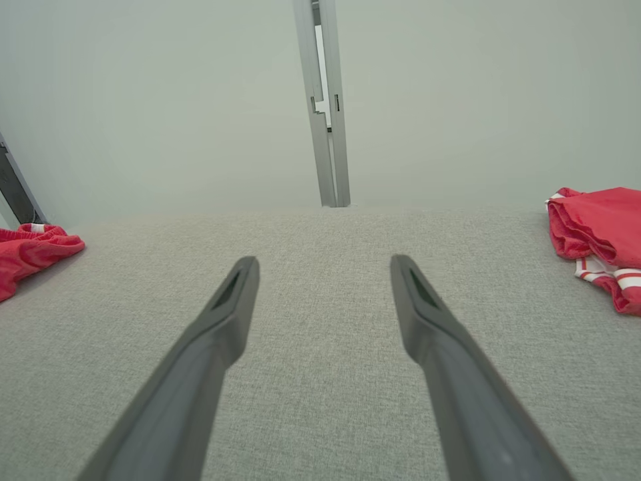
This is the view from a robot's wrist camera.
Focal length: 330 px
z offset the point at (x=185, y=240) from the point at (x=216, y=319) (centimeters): 38.6
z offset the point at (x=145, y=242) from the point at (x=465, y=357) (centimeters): 40.8
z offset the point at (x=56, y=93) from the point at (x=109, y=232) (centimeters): 32.0
